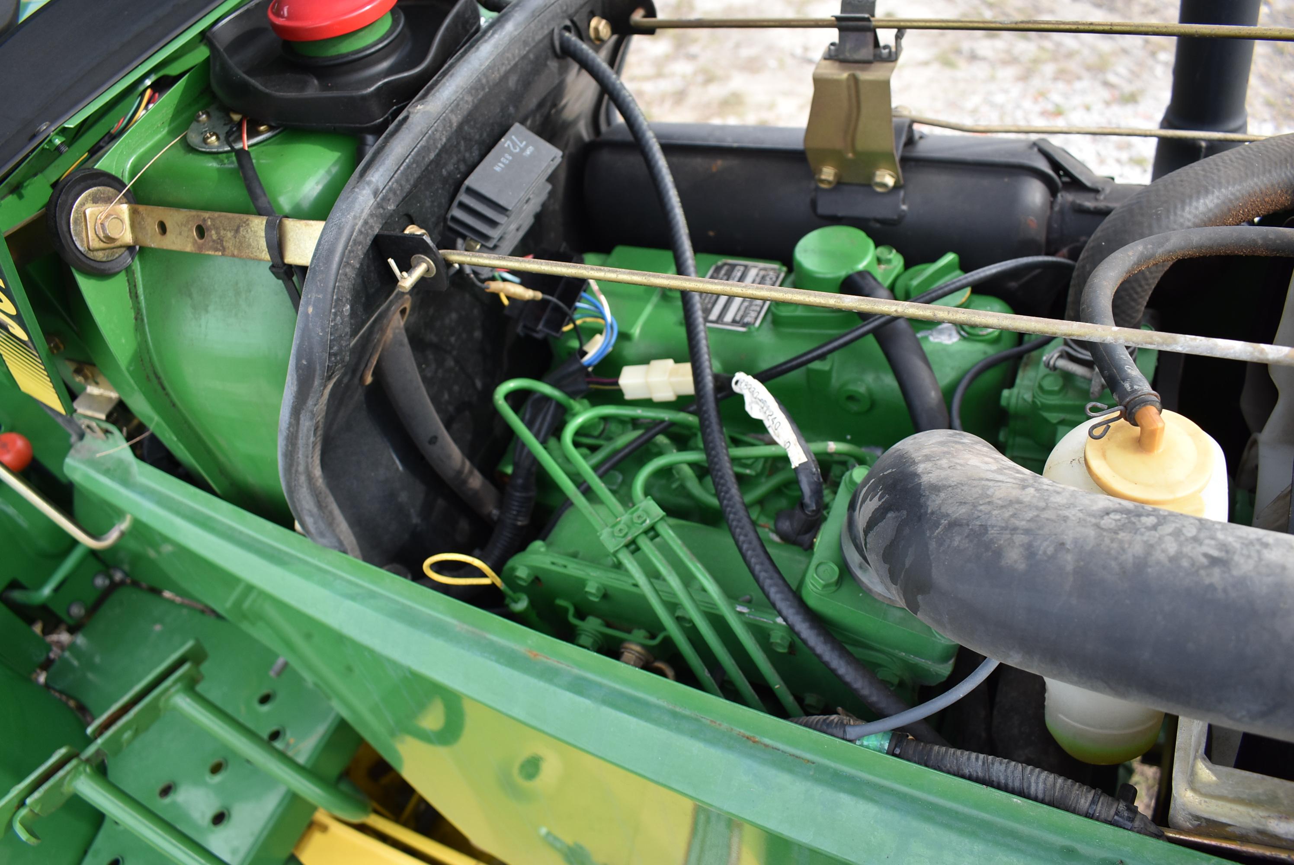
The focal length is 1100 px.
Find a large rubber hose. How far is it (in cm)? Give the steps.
Location: (716, 426)
Endpoints: (565, 33), (917, 737)
Span in the image = sqrt((917 - 565)^2 + (737 - 33)^2) = 787 px
Physical span ≈ 51.5 cm
Distance = focal length * physical span / span in the image = 1100 * 51.5 / 787 = 72.0 cm
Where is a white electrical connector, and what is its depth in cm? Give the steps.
Location: (658, 381)
Endpoints: (620, 382), (691, 379)
Span in the image = sqrt((691 - 620)^2 + (382 - 379)^2) = 71 px
Physical span ≈ 5.3 cm
Distance = focal length * physical span / span in the image = 1100 * 5.3 / 71 = 82.1 cm
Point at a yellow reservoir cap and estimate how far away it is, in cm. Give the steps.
Location: (1154, 469)
Endpoints: (1083, 456), (1212, 472)
Span in the image = sqrt((1212 - 1083)^2 + (472 - 456)^2) = 130 px
Physical span ≈ 6.4 cm
Distance = focal length * physical span / span in the image = 1100 * 6.4 / 130 = 54.2 cm
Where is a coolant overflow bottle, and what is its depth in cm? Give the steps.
Location: (1144, 485)
Endpoints: (1092, 761), (1165, 412)
Span in the image = sqrt((1165 - 1092)^2 + (761 - 412)^2) = 357 px
Physical span ≈ 17.8 cm
Distance = focal length * physical span / span in the image = 1100 * 17.8 / 357 = 54.8 cm
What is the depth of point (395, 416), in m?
0.79
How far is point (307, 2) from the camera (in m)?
0.70
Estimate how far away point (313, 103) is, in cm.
70.8
